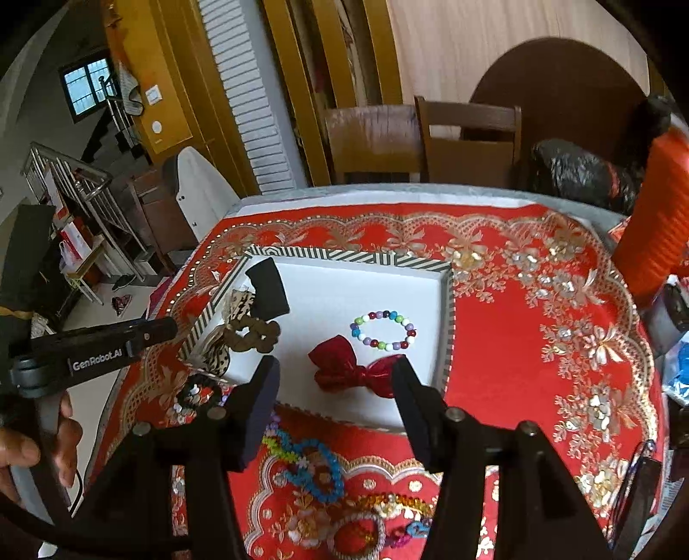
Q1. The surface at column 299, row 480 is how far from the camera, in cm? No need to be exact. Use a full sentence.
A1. The surface at column 299, row 480 has a depth from the camera of 22cm.

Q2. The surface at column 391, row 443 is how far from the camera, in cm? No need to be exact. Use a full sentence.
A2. The surface at column 391, row 443 has a depth from the camera of 23cm.

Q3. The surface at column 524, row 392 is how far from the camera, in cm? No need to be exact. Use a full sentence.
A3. The surface at column 524, row 392 has a depth from the camera of 23cm.

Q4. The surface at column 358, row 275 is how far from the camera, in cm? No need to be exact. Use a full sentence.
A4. The surface at column 358, row 275 has a depth from the camera of 39cm.

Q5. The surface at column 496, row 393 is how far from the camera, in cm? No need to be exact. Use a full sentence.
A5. The surface at column 496, row 393 has a depth from the camera of 24cm.

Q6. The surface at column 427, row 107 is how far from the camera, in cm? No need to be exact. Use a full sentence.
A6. The surface at column 427, row 107 has a depth from the camera of 65cm.

